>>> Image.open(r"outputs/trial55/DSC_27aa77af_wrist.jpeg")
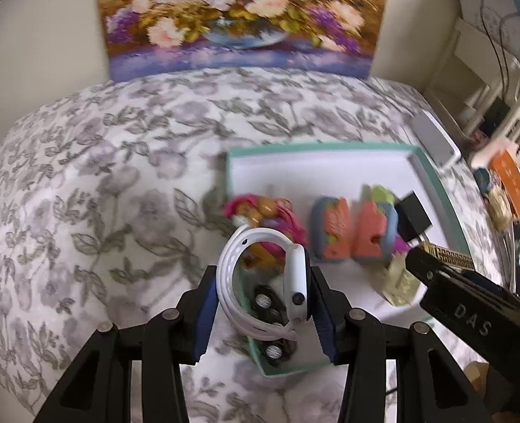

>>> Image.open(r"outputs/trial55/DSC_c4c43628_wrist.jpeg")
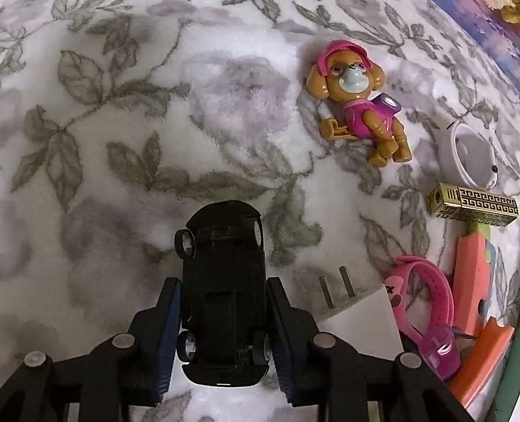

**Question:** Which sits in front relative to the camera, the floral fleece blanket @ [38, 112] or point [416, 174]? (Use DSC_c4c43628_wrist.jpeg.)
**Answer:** the floral fleece blanket @ [38, 112]

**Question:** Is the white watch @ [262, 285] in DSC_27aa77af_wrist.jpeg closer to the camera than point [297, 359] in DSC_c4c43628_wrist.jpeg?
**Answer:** no

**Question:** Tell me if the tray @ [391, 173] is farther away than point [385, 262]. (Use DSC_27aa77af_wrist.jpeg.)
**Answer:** yes

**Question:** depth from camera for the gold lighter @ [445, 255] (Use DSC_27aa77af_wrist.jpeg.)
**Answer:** 12.9 cm

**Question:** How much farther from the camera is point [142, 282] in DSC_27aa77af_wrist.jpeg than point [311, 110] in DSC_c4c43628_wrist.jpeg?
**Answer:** 3.5 cm

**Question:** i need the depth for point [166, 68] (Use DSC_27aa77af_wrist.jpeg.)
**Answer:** 38.5 cm

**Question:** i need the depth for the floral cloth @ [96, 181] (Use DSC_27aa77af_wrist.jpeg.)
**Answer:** 25.8 cm

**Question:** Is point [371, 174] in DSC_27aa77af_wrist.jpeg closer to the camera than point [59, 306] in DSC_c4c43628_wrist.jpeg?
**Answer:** no

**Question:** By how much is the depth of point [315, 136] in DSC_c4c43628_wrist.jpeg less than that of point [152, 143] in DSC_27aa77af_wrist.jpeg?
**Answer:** 12.3 cm

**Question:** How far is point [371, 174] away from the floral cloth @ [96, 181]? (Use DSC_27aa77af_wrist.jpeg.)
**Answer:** 38.4 cm

